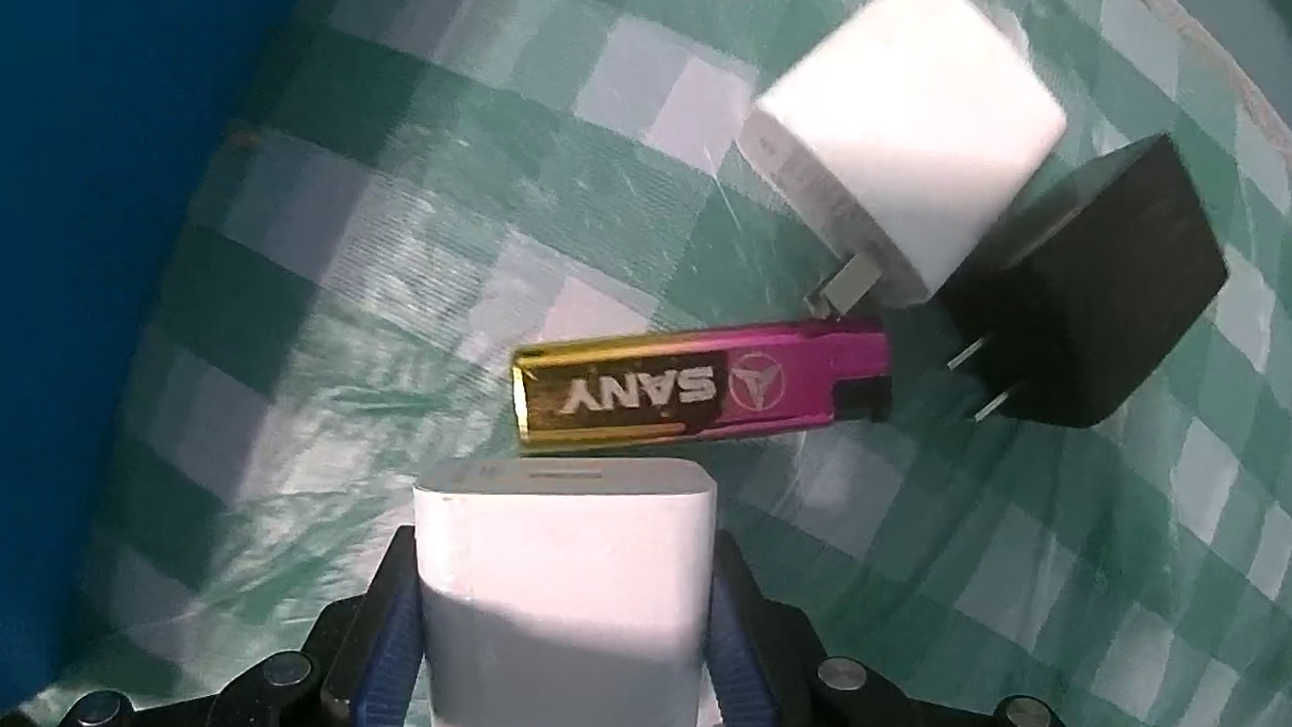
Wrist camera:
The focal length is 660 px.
please estimate depth for the white charger @ column 911, row 127
Report lengths in centimetres. Answer: 10.5 centimeters
please estimate depth for the gold-and-pink SANY lighter
Report lengths in centimetres. Answer: 12.7 centimeters
please estimate depth for the green checked cloth
Report lengths in centimetres. Answer: 14.0 centimeters
What's the spatial distance between the white charger @ column 911, row 127 and the gold-and-pink SANY lighter @ column 775, row 377, in centimetres? Answer: 5.7 centimeters
How wide should I open the fingers to get around the gold-and-pink SANY lighter, in centimetres? Answer: 2.1 centimeters
